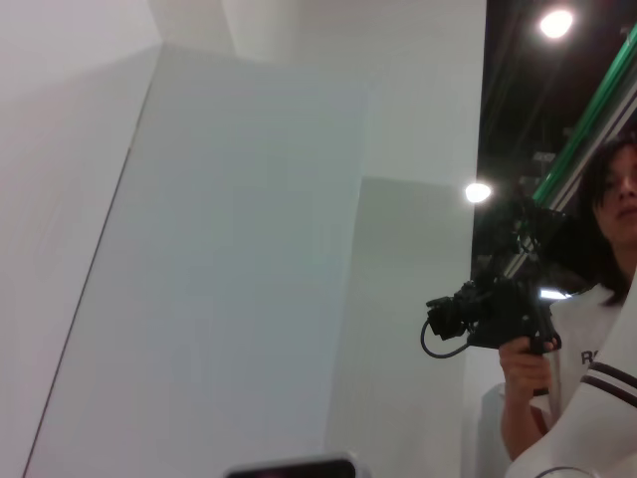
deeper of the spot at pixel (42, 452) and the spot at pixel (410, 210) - The spot at pixel (410, 210)
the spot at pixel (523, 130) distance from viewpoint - 5.35 m
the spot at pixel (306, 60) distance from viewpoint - 2.48 m
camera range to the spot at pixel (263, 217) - 0.98 m
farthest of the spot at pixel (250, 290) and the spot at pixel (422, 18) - The spot at pixel (422, 18)
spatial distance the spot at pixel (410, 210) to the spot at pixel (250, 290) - 1.31 m
